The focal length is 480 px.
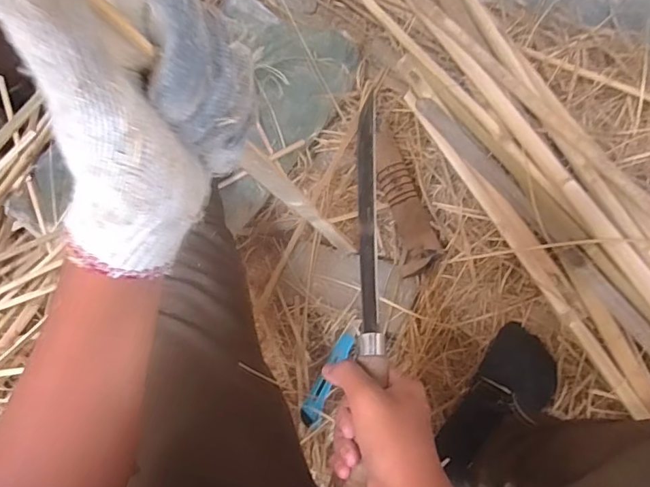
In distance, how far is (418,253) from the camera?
72.4 centimetres

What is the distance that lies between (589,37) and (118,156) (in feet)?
2.87

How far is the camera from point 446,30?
814 mm

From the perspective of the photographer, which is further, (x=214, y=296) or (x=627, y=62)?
(x=627, y=62)

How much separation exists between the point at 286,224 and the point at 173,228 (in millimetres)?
575

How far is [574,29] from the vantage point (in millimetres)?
844

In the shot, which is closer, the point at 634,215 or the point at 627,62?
the point at 634,215

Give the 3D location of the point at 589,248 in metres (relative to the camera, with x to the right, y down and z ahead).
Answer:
(0.352, 0.008, 0.651)

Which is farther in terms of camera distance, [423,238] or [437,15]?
[437,15]

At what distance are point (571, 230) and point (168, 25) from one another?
0.63 metres

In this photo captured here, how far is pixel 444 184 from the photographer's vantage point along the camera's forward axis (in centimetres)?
79.2

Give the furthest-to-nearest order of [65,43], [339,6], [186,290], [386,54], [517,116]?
[339,6], [386,54], [517,116], [186,290], [65,43]

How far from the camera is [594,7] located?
80.8 centimetres

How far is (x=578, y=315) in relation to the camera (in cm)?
64.5

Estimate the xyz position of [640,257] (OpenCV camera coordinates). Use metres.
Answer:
(0.402, 0.019, 0.625)

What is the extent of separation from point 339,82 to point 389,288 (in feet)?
1.23

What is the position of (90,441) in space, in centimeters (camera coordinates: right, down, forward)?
(-13.9, 11.8, 27.9)

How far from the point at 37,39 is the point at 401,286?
64.4 cm

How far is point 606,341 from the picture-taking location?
0.62m

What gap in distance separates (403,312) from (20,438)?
1.791 ft

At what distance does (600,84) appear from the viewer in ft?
2.62

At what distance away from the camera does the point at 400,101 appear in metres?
0.88

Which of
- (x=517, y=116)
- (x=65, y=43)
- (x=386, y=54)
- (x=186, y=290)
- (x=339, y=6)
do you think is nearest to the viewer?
(x=65, y=43)
